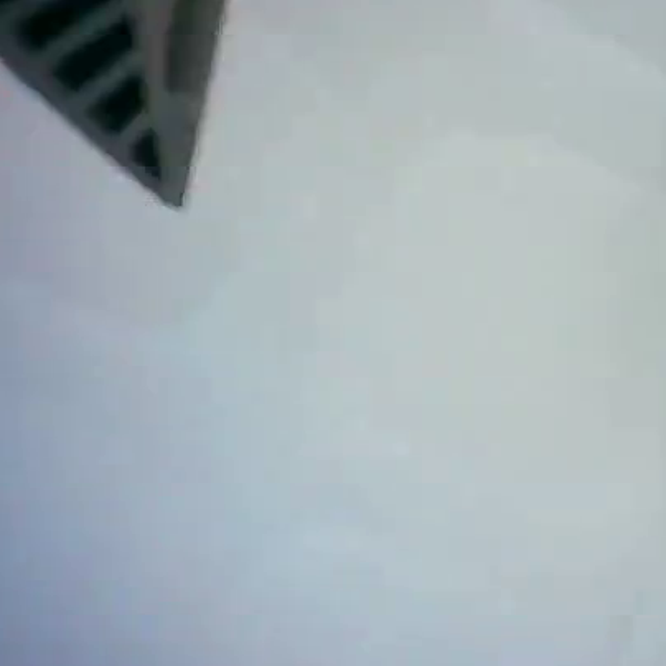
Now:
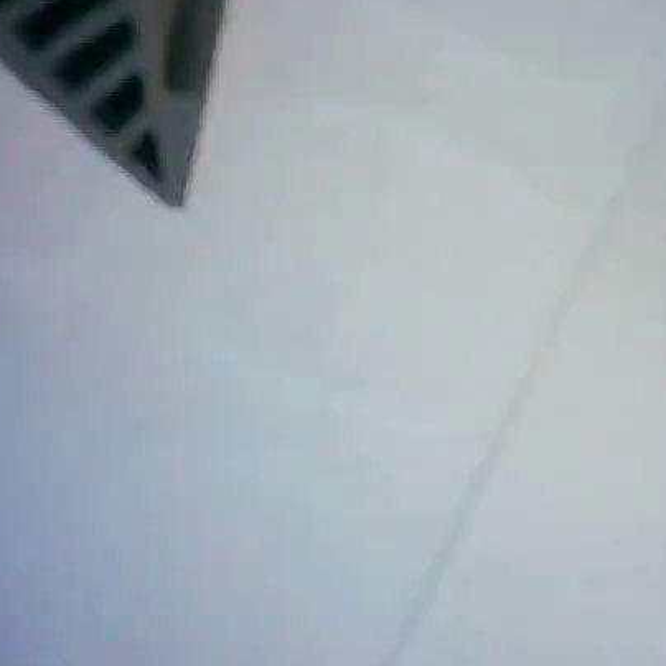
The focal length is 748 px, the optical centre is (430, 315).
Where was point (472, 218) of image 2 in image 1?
[456, 118]
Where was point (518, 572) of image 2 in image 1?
[509, 509]
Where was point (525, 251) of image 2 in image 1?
[516, 156]
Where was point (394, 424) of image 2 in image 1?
[375, 355]
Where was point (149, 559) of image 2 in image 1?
[118, 504]
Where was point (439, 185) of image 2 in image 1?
[418, 79]
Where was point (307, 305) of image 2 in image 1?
[274, 223]
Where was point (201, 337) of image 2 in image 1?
[158, 261]
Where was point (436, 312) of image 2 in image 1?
[417, 229]
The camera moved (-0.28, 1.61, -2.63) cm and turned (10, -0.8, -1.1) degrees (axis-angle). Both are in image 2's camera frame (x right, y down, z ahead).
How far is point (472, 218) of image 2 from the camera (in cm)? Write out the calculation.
Same point in image 1: (456, 118)
Lens distortion: small
Corrected for the turn = (456, 118) rotated by (-10, 0.8, 1.1) degrees = (468, 253)
Shift in y = 253 - 218 = 35 px
Pixels from centre = 253 - 315 = -62 px
Depth = (focal length × move down - pixels from centre × move ahead) / shift = (748 × 1.61 - (-62) × (-2.63)) / 35 = (1204.28 - 163.06) / 35 = 1041.22 / 35 = 29.7 cm
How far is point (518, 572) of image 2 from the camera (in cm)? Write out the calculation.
Same point in image 1: (509, 509)
Lens distortion: small
Corrected for the turn = (509, 509) rotated by (-10, 0.8, 1.1) degrees = (520, 659)
Shift in y = 659 - 572 = 87 px
Pixels from centre = 659 - 315 = 344 px
Depth = (focal length × move down - pixels from centre × move ahead) / shift = (748 × 1.61 - 344 × (-2.63)) / 87 = (1204.28 - (-904.72)) / 87 = 2109 / 87 = 24.2 cm
